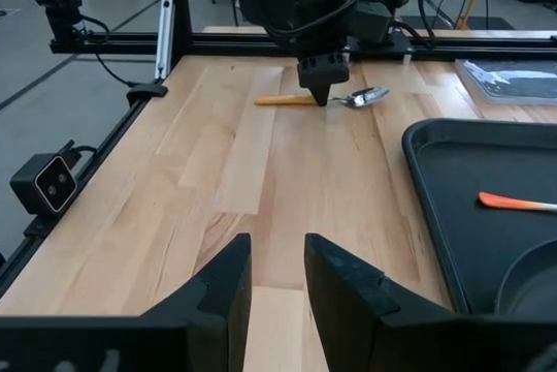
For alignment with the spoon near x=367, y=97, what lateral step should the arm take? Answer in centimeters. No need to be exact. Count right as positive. +16
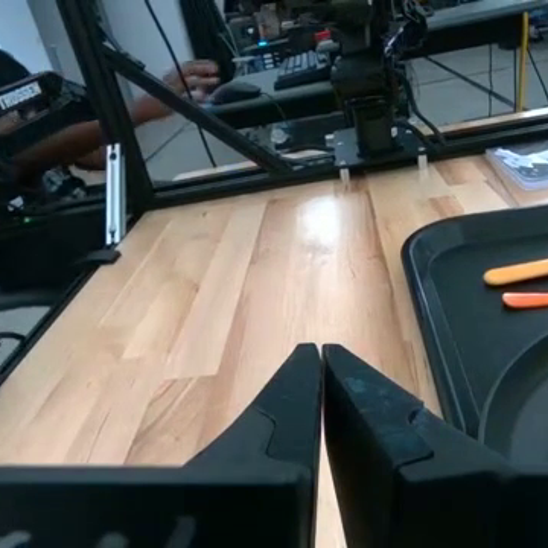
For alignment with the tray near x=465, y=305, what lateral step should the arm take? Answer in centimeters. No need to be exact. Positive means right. +13
